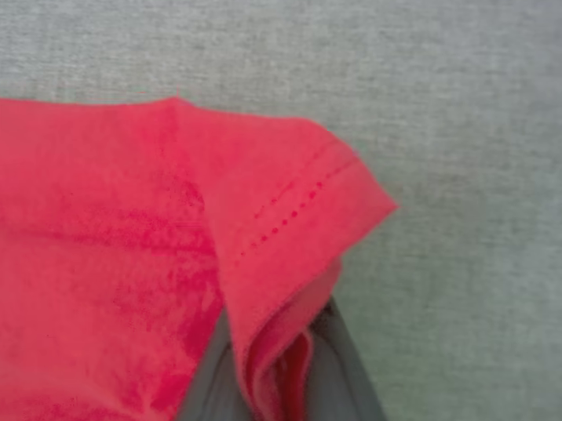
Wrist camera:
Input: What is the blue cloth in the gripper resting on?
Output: The cloth is red, not blue, and it is over a grey woven-looking surface.
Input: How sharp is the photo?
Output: Soft and somewhat blurry
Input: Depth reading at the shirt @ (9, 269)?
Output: 126mm
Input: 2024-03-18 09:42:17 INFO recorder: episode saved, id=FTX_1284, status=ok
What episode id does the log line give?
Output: The episode id is FTX_1284.
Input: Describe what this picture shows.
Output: A gripper at the bottom edge pinches a piece of red cloth with a line of stitching, above a plain grey fabric-like surface.
